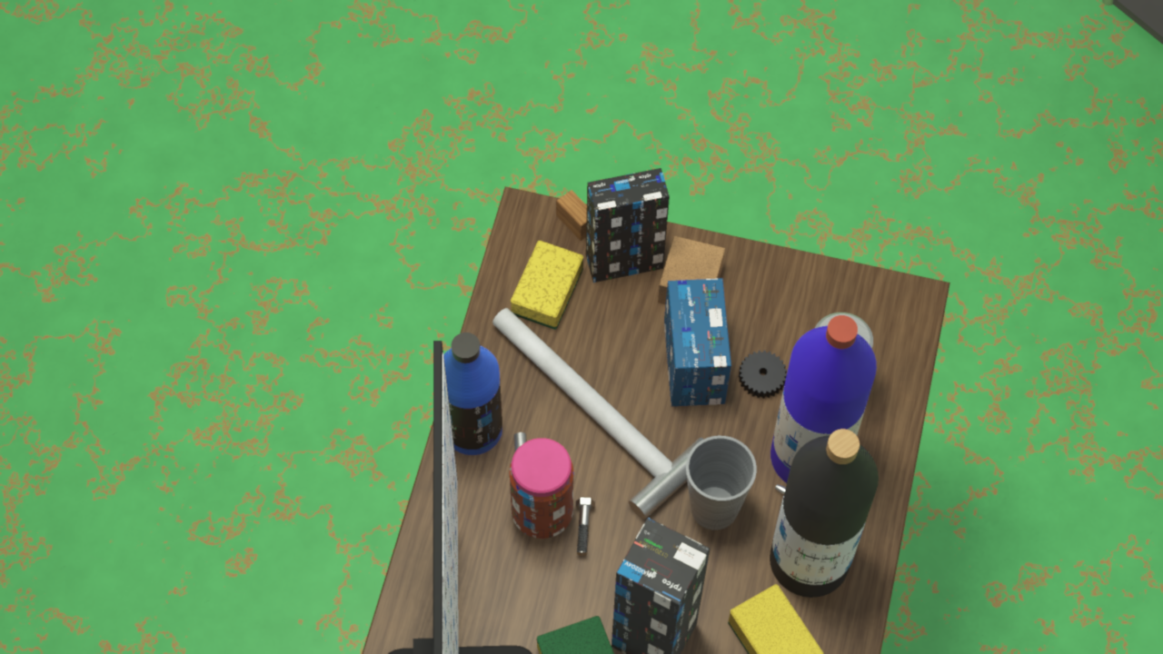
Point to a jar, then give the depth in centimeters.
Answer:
(541, 488), 218.4 centimeters

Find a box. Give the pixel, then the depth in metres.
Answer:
(626, 224), 2.340 metres

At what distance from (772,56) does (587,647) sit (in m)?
1.454

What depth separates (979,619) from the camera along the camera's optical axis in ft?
9.724

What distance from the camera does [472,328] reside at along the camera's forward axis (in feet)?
7.926

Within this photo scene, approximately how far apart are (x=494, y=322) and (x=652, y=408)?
0.679 feet

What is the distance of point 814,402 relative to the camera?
6.993ft

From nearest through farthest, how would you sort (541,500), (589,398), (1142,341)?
(541,500) < (589,398) < (1142,341)

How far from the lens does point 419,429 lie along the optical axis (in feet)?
10.143

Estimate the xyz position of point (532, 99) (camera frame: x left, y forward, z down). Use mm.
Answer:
(78, 3359, -366)

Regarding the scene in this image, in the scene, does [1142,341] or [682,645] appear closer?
[682,645]

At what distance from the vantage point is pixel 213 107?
334.7 cm

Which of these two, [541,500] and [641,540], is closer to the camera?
[641,540]

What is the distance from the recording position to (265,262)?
126.68 inches

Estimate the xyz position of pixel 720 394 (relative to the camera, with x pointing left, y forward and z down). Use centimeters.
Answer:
(-15.7, 235.1, 7.6)

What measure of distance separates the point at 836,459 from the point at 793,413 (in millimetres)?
178

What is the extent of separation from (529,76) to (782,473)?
1.241 m

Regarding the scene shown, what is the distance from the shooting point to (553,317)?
238.8 centimetres

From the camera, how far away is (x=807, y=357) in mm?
2114
